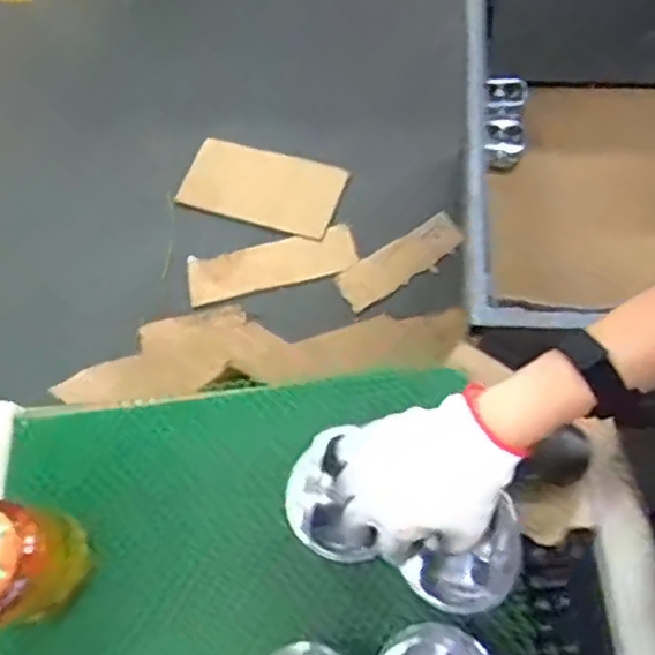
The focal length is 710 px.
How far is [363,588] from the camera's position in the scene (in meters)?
0.636

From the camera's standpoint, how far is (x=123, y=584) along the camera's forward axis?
66.3 centimetres

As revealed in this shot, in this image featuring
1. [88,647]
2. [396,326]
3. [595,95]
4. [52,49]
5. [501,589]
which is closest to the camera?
[501,589]

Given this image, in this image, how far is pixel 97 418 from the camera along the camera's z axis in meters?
0.706

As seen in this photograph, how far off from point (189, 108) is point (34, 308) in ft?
2.671

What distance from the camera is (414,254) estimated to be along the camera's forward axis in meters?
1.641

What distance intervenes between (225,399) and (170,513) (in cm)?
11.1

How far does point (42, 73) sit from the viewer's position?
7.045 feet

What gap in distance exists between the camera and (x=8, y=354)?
7.426ft

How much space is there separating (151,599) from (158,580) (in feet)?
0.050

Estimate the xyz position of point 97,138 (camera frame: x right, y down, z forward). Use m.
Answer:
(-0.744, -0.615, 2.304)

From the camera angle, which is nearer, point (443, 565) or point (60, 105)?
point (443, 565)

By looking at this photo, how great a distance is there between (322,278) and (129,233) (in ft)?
3.402

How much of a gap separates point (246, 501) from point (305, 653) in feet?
0.507

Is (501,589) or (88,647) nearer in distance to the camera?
(501,589)

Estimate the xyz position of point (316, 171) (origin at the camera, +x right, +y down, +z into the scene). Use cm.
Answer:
(-2.6, -37.5, 167.4)

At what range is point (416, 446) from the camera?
1.694 feet

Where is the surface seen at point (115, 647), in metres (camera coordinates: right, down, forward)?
(-0.176, 0.266, 0.642)

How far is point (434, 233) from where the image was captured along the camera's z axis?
1628 mm

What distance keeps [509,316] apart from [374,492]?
365 millimetres

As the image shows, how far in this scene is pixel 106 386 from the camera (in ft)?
3.660

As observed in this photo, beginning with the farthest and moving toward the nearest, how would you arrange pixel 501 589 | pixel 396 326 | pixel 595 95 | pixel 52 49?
pixel 52 49 > pixel 595 95 > pixel 396 326 > pixel 501 589

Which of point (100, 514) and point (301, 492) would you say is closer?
point (301, 492)
